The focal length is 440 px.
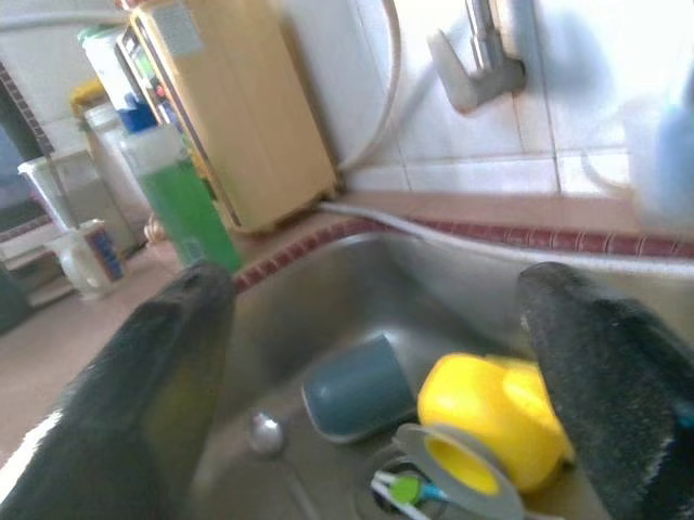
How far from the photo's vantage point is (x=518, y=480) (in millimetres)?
281

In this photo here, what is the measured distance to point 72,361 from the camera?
0.429 metres

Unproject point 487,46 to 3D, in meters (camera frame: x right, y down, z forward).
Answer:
(0.107, -0.161, 0.331)

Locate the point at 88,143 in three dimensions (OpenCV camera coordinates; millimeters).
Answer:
(-575, -250, 958)

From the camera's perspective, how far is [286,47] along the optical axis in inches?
23.03

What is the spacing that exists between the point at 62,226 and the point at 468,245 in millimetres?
717

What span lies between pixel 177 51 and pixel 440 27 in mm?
278

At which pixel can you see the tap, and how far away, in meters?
(478,59), 0.336 meters

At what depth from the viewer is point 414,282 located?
45.6cm

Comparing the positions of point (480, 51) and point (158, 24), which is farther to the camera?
point (158, 24)

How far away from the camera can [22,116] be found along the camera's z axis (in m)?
0.912

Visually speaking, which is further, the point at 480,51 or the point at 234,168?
the point at 234,168

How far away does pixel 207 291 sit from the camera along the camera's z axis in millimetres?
83

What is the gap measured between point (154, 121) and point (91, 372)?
1.430 ft

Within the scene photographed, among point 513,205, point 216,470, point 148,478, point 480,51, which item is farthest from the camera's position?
point 216,470

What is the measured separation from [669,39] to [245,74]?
41.0 centimetres

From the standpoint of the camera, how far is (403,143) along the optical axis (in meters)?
0.505

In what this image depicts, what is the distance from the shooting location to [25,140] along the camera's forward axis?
0.927 metres
